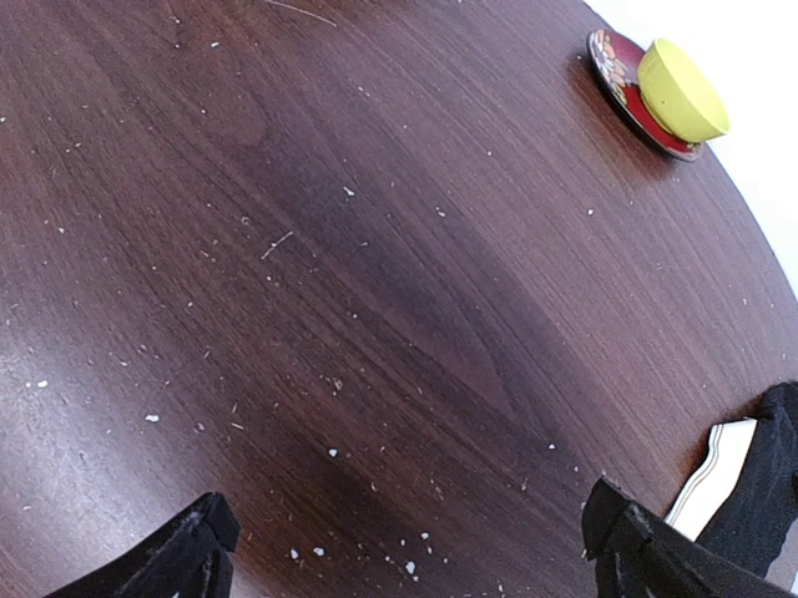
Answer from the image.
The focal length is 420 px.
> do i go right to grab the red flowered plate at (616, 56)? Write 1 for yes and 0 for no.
1
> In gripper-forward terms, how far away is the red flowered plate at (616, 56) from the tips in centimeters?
34
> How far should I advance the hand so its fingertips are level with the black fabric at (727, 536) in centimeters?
6
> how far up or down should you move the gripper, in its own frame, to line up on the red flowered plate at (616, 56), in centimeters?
up: 17
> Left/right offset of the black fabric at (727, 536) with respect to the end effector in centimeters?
right: 24
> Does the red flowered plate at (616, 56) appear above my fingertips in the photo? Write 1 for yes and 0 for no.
1
